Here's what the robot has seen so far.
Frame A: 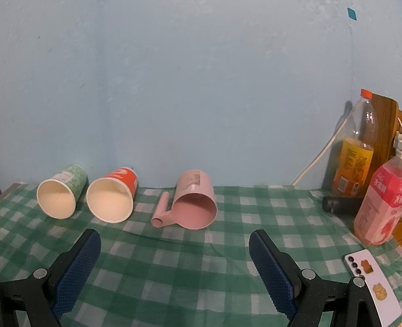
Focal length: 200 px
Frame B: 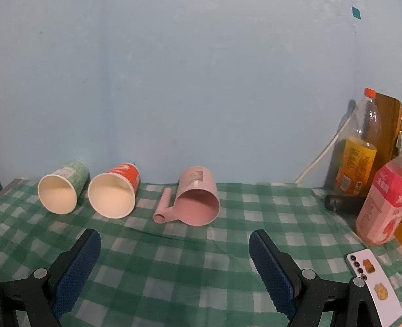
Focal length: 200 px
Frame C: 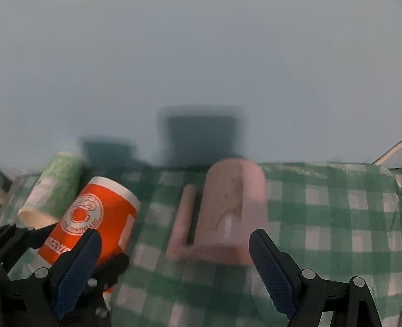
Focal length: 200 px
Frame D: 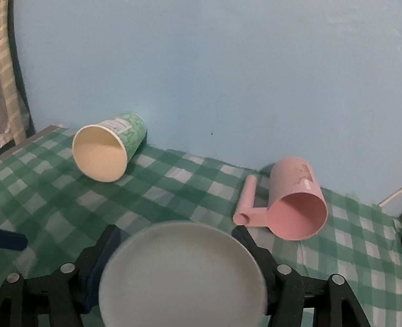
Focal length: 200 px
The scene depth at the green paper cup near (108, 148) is 12 inches.
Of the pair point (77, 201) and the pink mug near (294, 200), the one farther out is the pink mug near (294, 200).
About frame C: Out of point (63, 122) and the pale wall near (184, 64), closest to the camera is the pale wall near (184, 64).
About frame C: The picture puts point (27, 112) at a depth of 9 inches.
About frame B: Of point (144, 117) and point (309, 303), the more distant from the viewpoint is point (144, 117).
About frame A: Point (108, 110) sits 15 inches from the camera.
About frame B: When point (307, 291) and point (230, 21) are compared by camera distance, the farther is point (230, 21).
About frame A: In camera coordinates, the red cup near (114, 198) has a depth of 14 inches.
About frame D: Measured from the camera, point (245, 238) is 4 inches away.
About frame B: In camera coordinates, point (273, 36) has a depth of 13 inches.
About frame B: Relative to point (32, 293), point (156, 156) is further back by 15 inches.
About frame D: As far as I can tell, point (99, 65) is 13 inches from the camera.
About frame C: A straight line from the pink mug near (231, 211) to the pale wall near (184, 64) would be 6 inches long.
